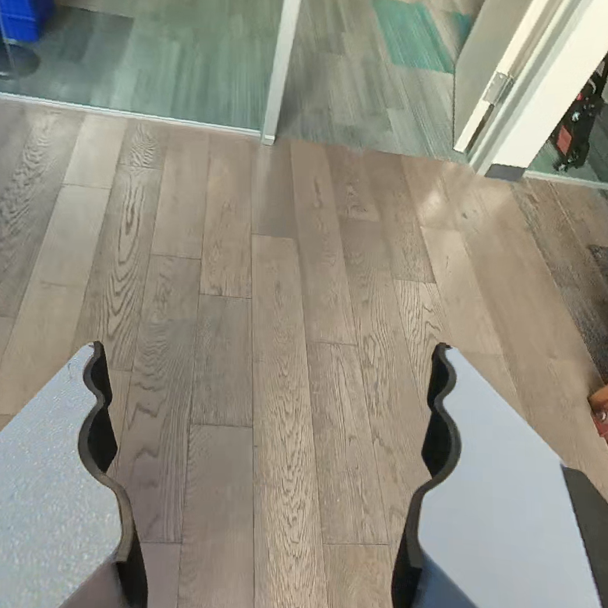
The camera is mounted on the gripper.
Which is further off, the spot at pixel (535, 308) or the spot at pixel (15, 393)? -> spot at pixel (535, 308)
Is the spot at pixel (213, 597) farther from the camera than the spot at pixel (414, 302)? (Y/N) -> N
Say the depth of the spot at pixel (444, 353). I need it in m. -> 0.12
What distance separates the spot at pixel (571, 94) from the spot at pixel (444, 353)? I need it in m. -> 2.33
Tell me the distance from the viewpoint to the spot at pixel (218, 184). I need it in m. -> 1.85
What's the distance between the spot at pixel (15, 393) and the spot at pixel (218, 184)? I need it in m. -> 1.07
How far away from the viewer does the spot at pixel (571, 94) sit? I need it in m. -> 2.08
